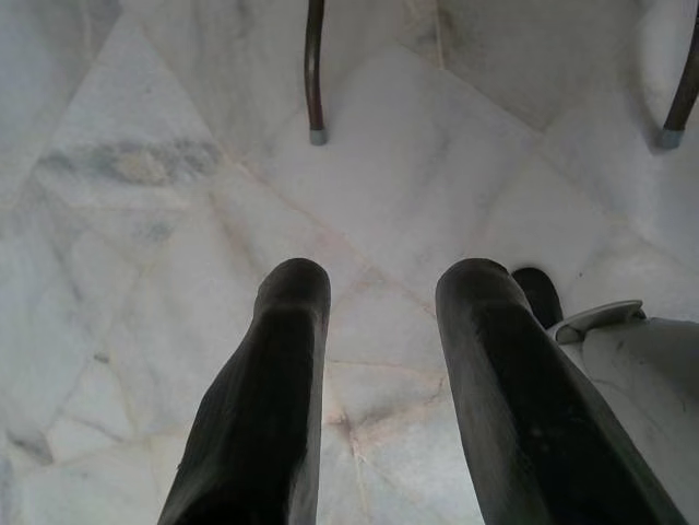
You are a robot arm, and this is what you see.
camera range to the pale marble floor tiles seen at <142, 164>: 72 centimetres
the spot at pixel <47, 275> depth beyond the spot at pixel <253, 197>: 11 centimetres
d(the pale marble floor tiles seen at <142, 164>, the spot at pixel <350, 293>): 40 centimetres
more distant: the spot at pixel <427, 275> or the spot at pixel <160, 417>: the spot at pixel <160, 417>
